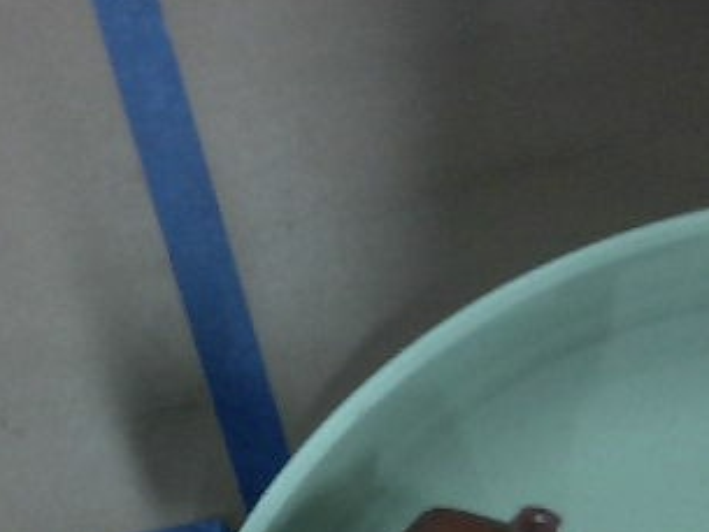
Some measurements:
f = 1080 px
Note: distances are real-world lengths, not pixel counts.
Question: need distance the spot at pixel [521, 112] to the spot at pixel [126, 435]
No need to be exact.
Answer: 82 mm

Question: In this picture, how far from the camera is the spot at pixel [170, 235]? No need to be exact.
Answer: 171 mm

Question: What is the depth value of the spot at pixel [507, 500]? No need to be exact.
Answer: 170 mm

Question: What depth does the camera see the spot at pixel [126, 435] at? No need to be exact.
Answer: 175 mm

Question: Give me the depth of the spot at pixel [312, 331]. No need to be exact.
Answer: 172 mm

Question: Depth estimate for the spot at pixel [521, 112], please. No need to be exact.
Answer: 167 mm

